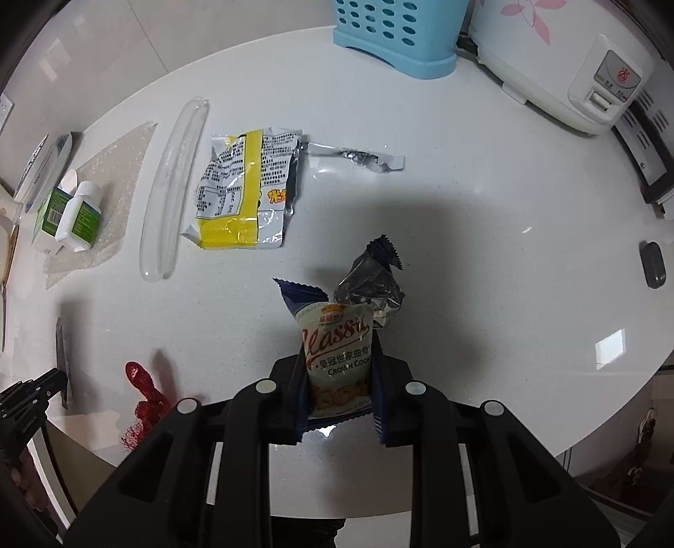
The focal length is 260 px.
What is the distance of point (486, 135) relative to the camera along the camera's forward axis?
182 millimetres

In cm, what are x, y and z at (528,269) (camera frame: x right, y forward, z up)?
(13.0, 14.9, 0.3)

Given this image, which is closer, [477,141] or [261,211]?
[261,211]

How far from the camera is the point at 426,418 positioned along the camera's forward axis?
6.2 centimetres

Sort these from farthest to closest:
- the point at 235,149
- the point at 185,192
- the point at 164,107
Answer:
the point at 164,107 → the point at 185,192 → the point at 235,149

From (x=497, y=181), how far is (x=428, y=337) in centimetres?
13.3

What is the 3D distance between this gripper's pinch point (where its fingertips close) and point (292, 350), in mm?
36

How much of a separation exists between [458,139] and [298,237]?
15.5 centimetres

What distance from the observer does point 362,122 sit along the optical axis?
189 mm

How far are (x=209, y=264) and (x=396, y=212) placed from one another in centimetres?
13.2

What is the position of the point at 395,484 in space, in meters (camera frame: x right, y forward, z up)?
(0.032, 0.119, -0.129)

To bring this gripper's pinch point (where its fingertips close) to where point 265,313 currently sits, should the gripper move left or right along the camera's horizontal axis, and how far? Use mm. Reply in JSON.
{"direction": "left", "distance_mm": 49}

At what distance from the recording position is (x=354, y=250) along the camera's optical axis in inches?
6.27

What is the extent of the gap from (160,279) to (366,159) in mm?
178

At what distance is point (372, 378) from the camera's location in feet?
0.286

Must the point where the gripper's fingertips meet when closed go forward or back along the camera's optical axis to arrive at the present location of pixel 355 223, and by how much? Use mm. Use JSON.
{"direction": "forward", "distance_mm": 34}

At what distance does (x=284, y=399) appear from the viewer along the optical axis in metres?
0.073

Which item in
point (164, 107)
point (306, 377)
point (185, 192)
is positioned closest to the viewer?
point (306, 377)

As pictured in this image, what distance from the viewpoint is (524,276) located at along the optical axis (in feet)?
0.485

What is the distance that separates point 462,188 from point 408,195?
0.140 ft

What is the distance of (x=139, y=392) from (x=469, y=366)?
0.238 metres

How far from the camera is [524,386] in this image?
0.423 ft

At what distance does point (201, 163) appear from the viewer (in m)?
0.189

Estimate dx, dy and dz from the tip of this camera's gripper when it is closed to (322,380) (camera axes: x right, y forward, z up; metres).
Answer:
(-0.009, -0.043, -0.001)

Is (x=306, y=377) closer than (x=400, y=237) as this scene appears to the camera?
Yes

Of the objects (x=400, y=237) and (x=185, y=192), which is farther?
(x=185, y=192)

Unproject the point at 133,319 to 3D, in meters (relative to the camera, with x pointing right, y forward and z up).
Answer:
(-0.168, 0.156, -0.036)
